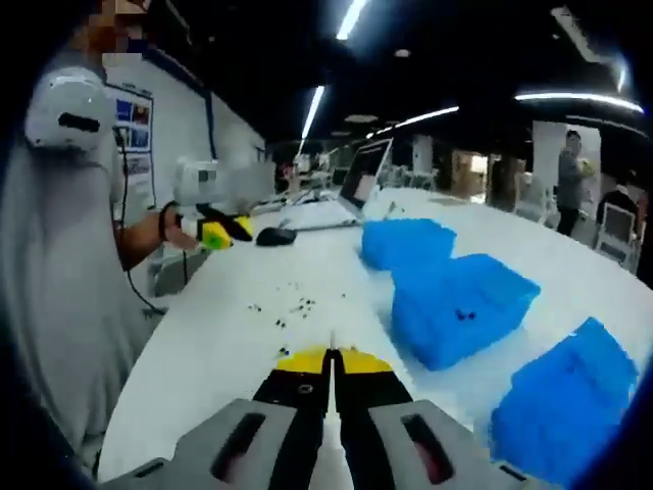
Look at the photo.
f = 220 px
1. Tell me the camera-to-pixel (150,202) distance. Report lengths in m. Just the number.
1.475
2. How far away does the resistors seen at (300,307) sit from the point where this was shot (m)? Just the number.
0.274
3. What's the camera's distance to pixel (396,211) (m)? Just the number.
0.637
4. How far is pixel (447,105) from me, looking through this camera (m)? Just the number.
3.290
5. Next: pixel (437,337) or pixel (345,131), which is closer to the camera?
pixel (437,337)
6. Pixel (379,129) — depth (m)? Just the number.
4.560
